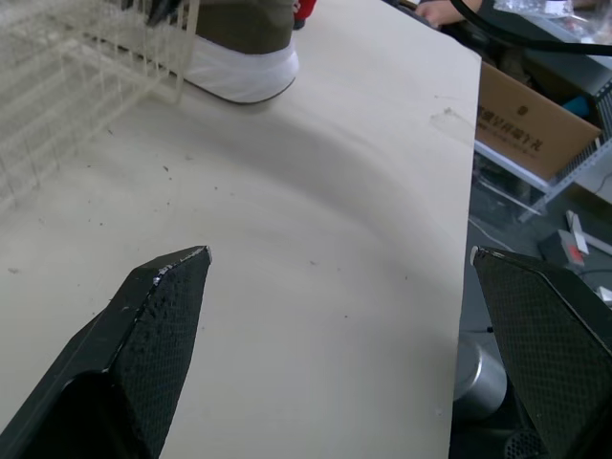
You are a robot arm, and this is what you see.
The camera is separated from point (226, 155) by 24.7 cm.
In the real scene, point (433, 258) and point (315, 292) are separated by 10.2 cm, point to point.
The depth of point (497, 285) is 8.9 cm.
In camera coordinates, point (158, 323) has a depth of 6.9 cm.
Point (390, 428) is at a depth of 17.3 cm.
Point (282, 163) appears at a camera distance of 26.4 cm.
Point (315, 292) and point (433, 258) differ in depth, and the closer of them is point (315, 292).
